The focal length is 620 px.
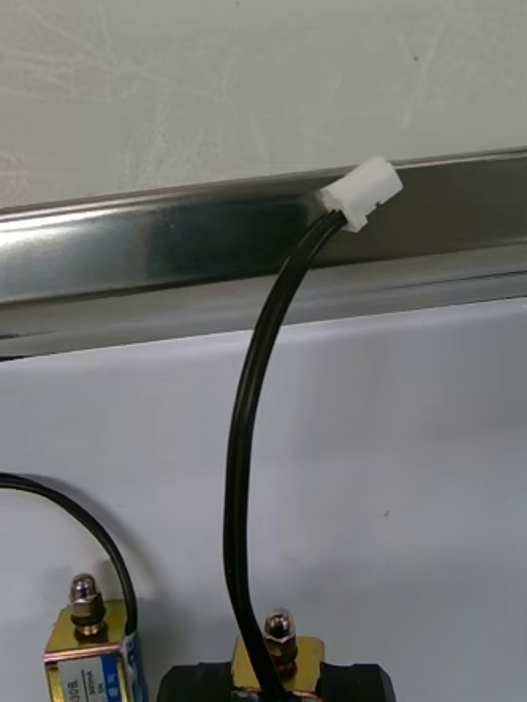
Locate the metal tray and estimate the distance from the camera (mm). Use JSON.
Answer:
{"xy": [106, 252], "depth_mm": 78}

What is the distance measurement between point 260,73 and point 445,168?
0.042 meters

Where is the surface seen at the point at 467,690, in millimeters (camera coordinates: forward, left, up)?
(124, -43, -71)

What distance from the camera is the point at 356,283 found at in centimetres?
9.3

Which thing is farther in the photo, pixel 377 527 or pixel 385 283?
pixel 377 527

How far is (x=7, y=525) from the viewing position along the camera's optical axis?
11.2cm

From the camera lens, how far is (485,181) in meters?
0.080

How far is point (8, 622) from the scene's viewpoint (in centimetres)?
11.5

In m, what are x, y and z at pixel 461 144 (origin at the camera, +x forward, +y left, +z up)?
(0.110, -0.035, 0.036)

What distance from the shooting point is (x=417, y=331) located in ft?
0.367

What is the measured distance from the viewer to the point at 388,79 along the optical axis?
10.8 cm

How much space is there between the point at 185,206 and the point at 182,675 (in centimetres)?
7.0

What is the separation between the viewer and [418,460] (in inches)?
4.56

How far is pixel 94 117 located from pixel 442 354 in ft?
0.238

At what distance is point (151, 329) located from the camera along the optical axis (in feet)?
0.337
